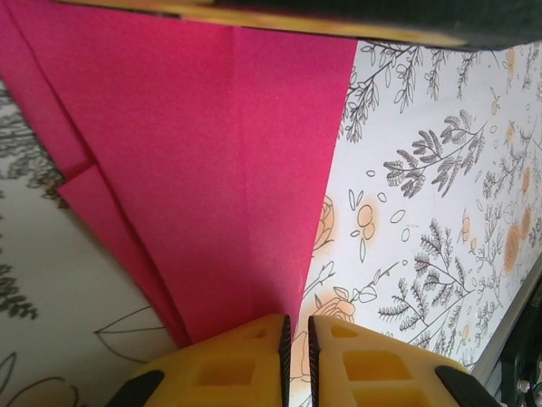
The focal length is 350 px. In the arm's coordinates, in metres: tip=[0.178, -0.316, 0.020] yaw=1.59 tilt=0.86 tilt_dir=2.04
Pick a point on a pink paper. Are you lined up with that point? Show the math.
Pink paper: pixel (87, 193)
Going straight down, the gripper lands at: (285, 323)
Gap right in the picture: about -0.046 m
Gap up in the picture: about 0.040 m
Picture right, in the arm's axes = (cos(yaw), sin(yaw)) = (cos(1.59), sin(1.59)) = (-0.019, 1.000)
Picture up, in the arm's axes = (-sin(yaw), cos(yaw)) = (-1.000, -0.019)
Move = gap right * picture right + gap up * picture up = -0.046 * (-0.019, 1.000) + 0.040 * (-1.000, -0.019) = (-0.039, -0.047) m
New position = tip + move = (0.178, -0.316) + (-0.039, -0.047) = (0.139, -0.363) m
Distance to move = sqrt((-0.039)^2 + (-0.047)^2) = 0.061 m
Lined up (within 0.02 m)? 0.061 >= 0.02, so no
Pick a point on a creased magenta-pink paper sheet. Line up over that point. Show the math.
Creased magenta-pink paper sheet: pixel (206, 122)
Going straight down, the gripper lands at: (285, 323)
Gap right in the picture: about -0.023 m
Gap up in the picture: about 0.052 m
Picture right, in the arm's axes = (cos(yaw), sin(yaw)) = (cos(1.59), sin(1.59)) = (-0.019, 1.000)
Picture up, in the arm's axes = (-sin(yaw), cos(yaw)) = (-1.000, -0.019)
Move = gap right * picture right + gap up * picture up = -0.023 * (-0.019, 1.000) + 0.052 * (-1.000, -0.019) = (-0.052, -0.024) m
New position = tip + move = (0.178, -0.316) + (-0.052, -0.024) = (0.126, -0.340) m
Distance to move = sqrt((-0.052)^2 + (-0.024)^2) = 0.057 m
Lined up to begin with (within 0.02 m)? 0.057 >= 0.02, so no
